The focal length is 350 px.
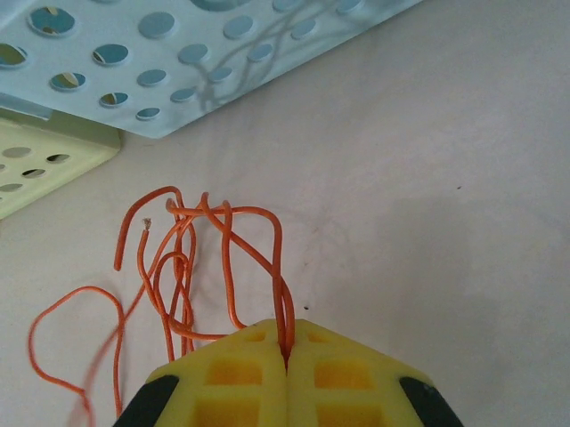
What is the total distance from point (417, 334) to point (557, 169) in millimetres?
63

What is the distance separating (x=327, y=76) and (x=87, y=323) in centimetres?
14.7

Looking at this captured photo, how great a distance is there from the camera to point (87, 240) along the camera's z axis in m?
0.16

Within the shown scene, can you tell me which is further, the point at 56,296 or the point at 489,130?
the point at 56,296

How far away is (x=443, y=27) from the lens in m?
0.11

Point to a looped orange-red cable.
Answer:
[227, 258]

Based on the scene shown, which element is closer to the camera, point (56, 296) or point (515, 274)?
point (515, 274)

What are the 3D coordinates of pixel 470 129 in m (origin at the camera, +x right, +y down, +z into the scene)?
(0.058, -0.026, 0.107)

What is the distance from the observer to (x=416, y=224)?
111 millimetres

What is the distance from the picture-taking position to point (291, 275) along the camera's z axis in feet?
0.41

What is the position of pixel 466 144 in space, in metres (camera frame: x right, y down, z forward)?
(0.057, -0.021, 0.107)

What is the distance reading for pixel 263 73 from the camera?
11.7 centimetres

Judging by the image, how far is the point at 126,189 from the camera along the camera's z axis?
153 mm

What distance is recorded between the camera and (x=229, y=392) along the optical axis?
6.0cm

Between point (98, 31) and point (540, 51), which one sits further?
point (540, 51)

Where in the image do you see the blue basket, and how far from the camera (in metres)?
(206, 62), 0.100 metres

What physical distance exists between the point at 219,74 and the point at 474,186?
8.6 centimetres

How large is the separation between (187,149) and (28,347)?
128 millimetres

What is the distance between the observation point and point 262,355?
0.237 feet
